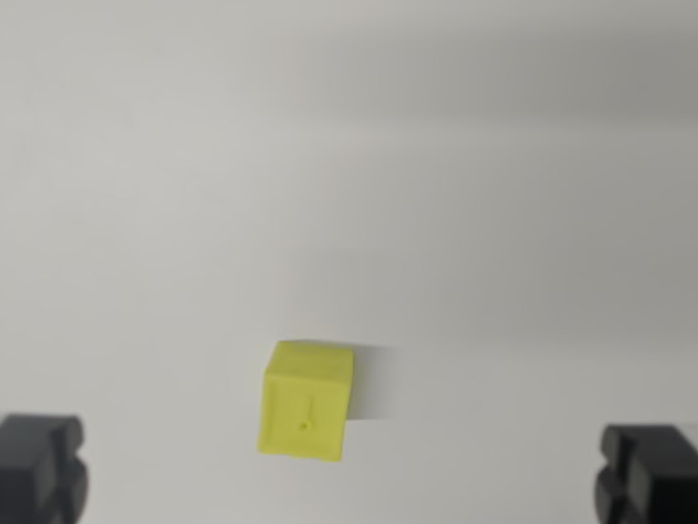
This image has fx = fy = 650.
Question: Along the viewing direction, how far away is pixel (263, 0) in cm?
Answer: 39.5cm.

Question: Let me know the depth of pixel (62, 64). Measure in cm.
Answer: 41.0cm.

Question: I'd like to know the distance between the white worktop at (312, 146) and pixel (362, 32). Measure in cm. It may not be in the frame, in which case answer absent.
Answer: 7.5cm.

